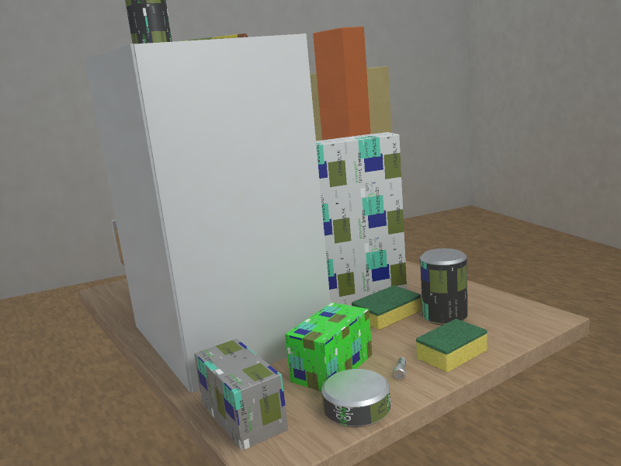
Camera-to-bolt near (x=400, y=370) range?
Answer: 769 mm
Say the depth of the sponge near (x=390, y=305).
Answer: 942 mm
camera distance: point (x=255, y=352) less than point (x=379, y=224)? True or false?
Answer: True
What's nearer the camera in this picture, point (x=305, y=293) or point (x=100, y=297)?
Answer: Point (x=305, y=293)
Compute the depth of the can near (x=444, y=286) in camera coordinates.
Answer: 899 mm
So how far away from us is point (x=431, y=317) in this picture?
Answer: 926 mm
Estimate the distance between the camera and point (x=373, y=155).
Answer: 968 mm
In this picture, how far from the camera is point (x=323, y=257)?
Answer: 868 mm
